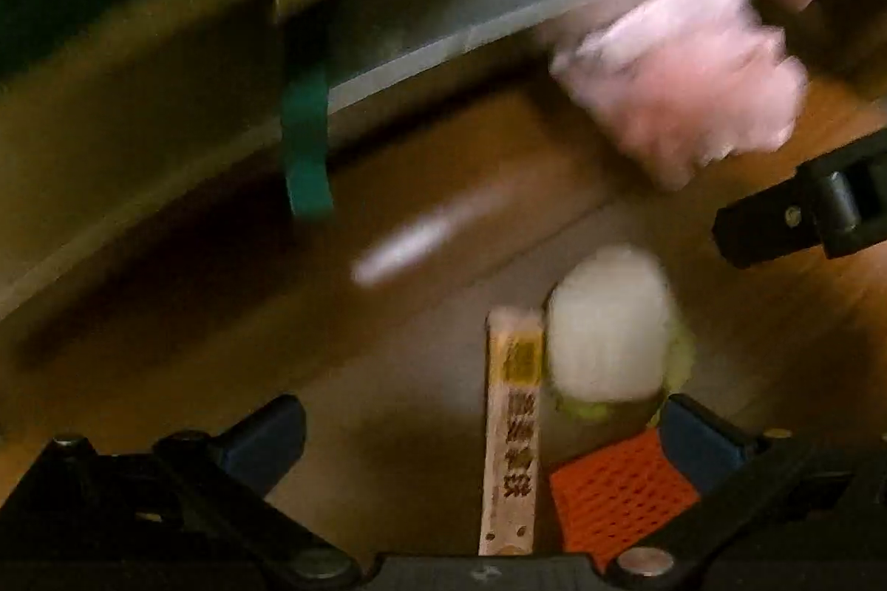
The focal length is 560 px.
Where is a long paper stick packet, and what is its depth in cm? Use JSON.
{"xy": [511, 434], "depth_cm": 26.3}
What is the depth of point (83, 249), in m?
0.164
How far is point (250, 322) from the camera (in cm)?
26.5
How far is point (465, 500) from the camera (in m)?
0.258
